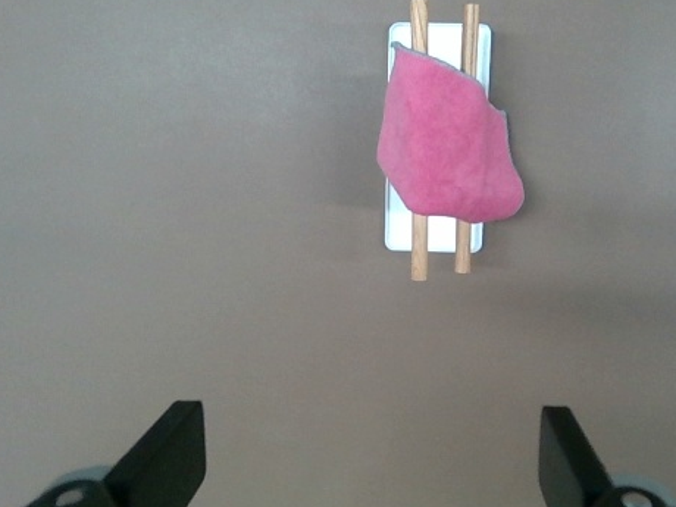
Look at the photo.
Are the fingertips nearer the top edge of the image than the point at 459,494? yes
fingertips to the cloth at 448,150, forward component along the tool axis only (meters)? 0.331
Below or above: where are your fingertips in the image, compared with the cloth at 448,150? below
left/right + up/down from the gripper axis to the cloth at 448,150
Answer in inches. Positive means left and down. (-1.7, -3.7)
